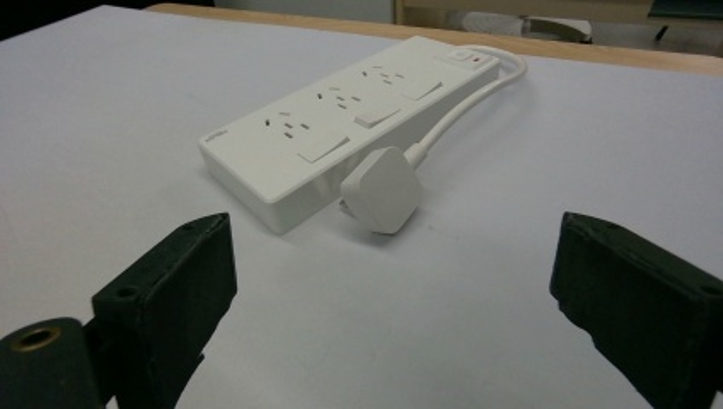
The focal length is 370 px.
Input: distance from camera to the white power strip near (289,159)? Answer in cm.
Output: about 20.9 cm
